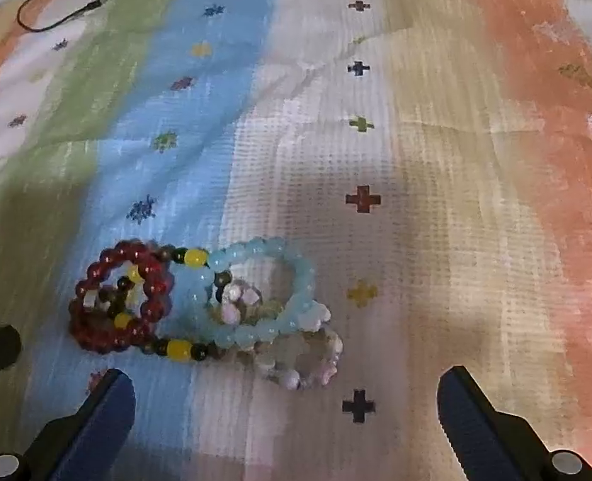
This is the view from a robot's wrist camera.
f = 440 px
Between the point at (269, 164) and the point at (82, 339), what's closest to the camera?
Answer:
The point at (82, 339)
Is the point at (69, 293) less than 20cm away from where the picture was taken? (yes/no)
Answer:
No
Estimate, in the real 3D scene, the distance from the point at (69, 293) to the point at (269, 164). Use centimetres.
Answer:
15.3cm
